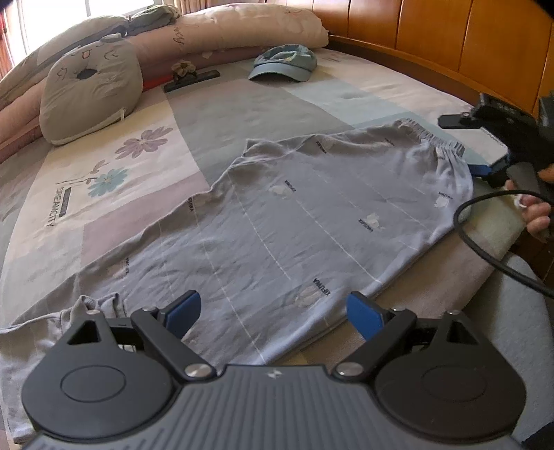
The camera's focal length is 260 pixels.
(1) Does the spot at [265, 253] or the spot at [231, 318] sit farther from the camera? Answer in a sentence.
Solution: Measured from the camera, the farther of the spot at [265, 253] and the spot at [231, 318] is the spot at [265, 253].
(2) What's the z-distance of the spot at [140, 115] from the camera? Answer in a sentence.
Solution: As far as I can tell, the spot at [140, 115] is 48.3 centimetres from the camera.
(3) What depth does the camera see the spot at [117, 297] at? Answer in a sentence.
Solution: The spot at [117, 297] lies at roughly 19.1 centimetres from the camera.
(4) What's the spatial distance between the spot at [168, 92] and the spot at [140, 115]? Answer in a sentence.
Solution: distance from the spot at [168, 92] to the spot at [140, 115] is roughly 13.1 centimetres
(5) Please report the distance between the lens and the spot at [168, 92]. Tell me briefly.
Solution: The spot at [168, 92] sits 56.3 centimetres from the camera.
